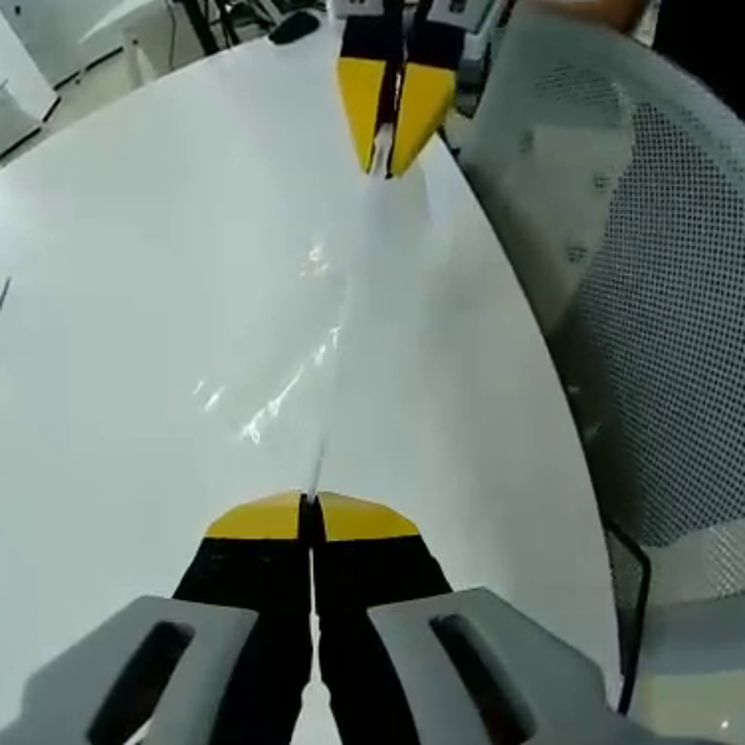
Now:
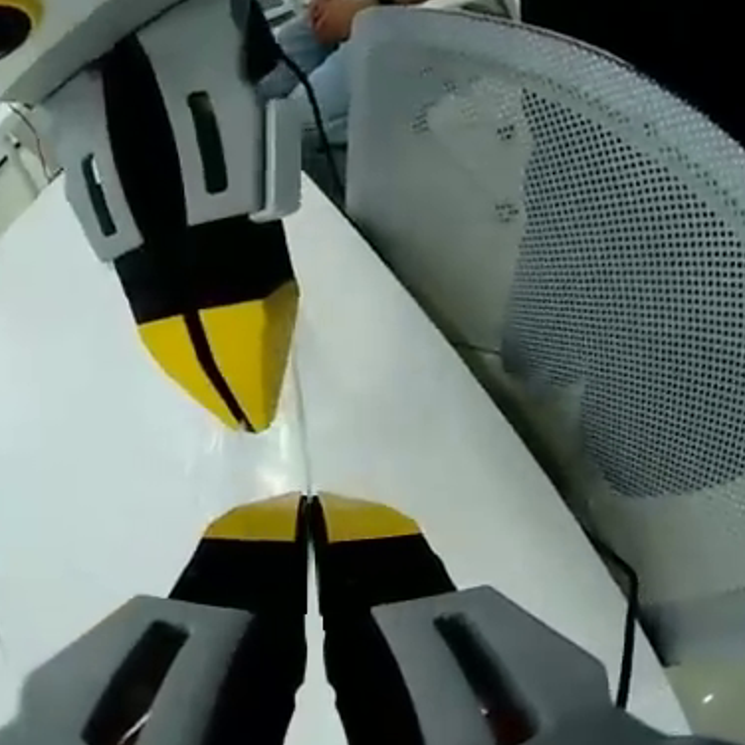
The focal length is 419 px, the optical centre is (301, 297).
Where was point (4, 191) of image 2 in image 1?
[105, 80]
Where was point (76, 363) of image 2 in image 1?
[157, 222]
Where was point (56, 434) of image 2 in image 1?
[112, 279]
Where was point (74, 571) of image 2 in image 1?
[78, 409]
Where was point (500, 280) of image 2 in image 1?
[579, 256]
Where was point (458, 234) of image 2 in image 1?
[555, 207]
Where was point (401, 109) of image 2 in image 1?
[538, 90]
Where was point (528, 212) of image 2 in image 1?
[617, 201]
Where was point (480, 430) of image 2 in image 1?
[525, 380]
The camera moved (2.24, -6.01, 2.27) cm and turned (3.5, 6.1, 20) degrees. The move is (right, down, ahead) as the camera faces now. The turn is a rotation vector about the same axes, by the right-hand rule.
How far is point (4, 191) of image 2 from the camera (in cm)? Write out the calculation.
In image 1: (105, 80)
Lens distortion: too large to triangulate
Depth by eye ≈ 308.7 cm
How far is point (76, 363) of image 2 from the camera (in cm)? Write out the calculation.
In image 1: (157, 222)
Lens distortion: too large to triangulate
Depth by eye ≈ 39.5 cm
